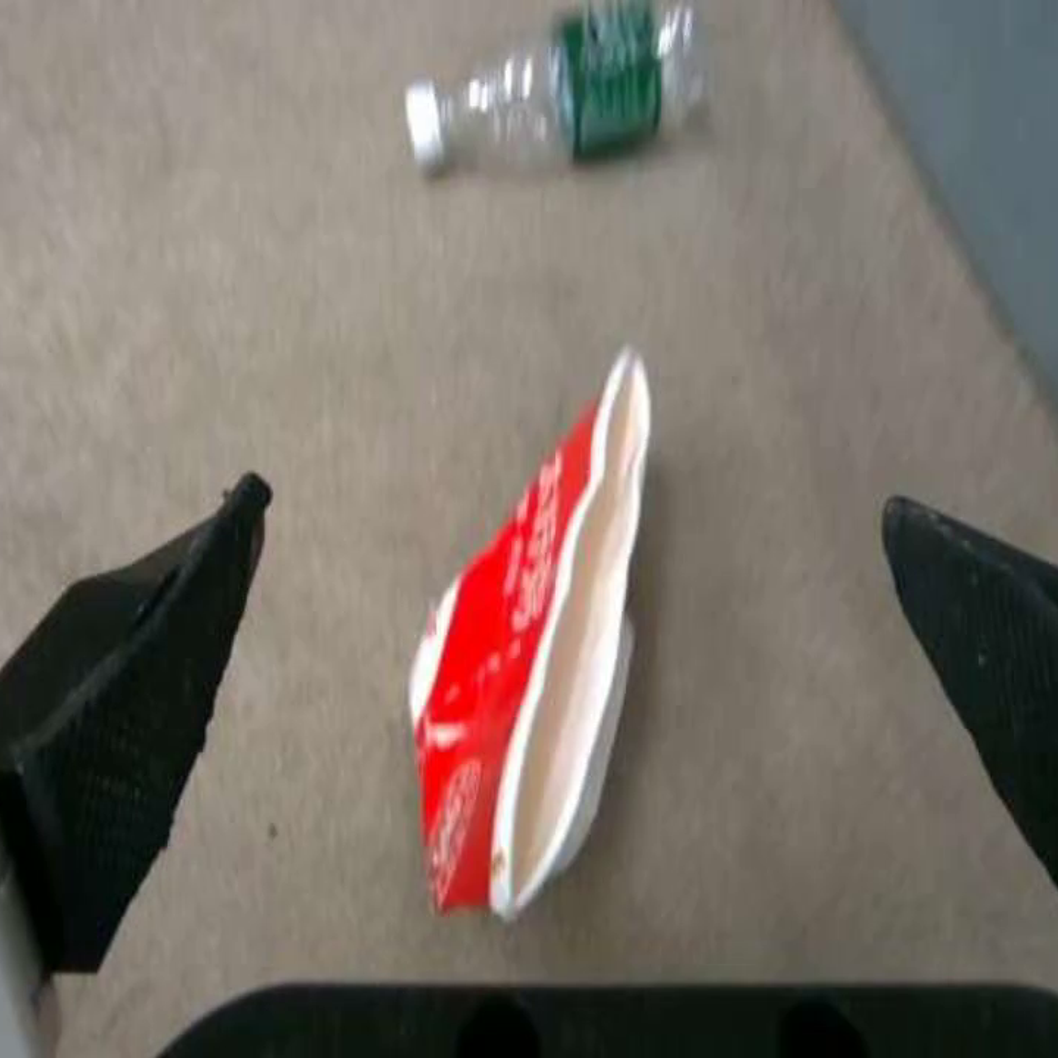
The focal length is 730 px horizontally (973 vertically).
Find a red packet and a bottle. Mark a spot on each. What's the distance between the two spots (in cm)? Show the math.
Red packet: pixel (522, 656), depth ~ 22.2 cm
Bottle: pixel (616, 75), depth ~ 40.0 cm
Difference in the image plane ~ 22.4 cm
Depth difference = 40.0 - 22.2 = 17.8 cm
Total distance = sqrt(difference in the image plane**2 + depth difference**2) = sqrt(22.4**2 + 17.8**2) = 28.6 cm
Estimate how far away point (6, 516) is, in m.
0.30
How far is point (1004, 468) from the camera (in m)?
0.31
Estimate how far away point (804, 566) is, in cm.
29.2
